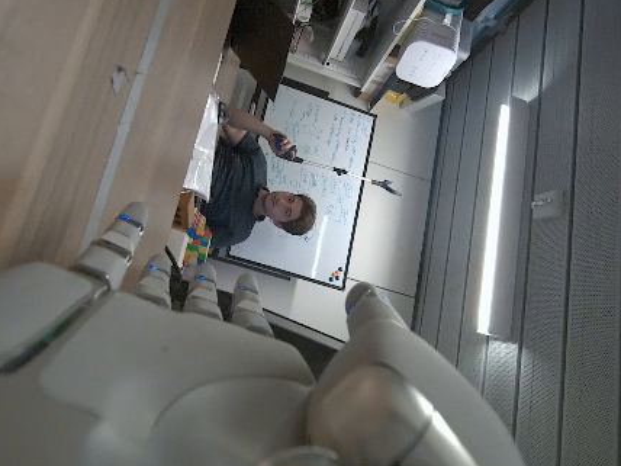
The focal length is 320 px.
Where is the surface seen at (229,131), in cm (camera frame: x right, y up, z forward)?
(-39.5, 45.3, 151.9)

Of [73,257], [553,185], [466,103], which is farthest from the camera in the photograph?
[466,103]

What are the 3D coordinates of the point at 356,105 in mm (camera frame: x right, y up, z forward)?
(338, 920, 2594)

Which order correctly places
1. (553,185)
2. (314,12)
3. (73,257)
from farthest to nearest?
(314,12) > (553,185) > (73,257)

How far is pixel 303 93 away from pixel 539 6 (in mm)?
1481

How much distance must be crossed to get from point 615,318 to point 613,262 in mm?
204

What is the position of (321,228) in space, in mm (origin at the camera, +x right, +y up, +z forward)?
(58, 25, 2103)

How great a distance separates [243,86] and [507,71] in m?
1.743

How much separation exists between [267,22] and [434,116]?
7.641ft

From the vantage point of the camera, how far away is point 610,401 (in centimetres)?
129.5

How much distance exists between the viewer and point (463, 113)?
258.9cm

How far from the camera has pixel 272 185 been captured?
6.776 feet

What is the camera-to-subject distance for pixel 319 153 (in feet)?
7.207

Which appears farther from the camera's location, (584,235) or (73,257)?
(584,235)

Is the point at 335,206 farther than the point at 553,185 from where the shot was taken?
Yes

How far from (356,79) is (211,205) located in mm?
1562

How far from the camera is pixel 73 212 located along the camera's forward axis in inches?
7.20

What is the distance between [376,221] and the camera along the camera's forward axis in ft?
8.196

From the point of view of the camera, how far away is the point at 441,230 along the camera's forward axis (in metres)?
2.434

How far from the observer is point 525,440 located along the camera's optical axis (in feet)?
4.946

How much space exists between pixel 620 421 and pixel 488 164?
1380mm

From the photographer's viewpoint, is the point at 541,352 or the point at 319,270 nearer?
the point at 541,352

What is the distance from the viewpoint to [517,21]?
2.318 m
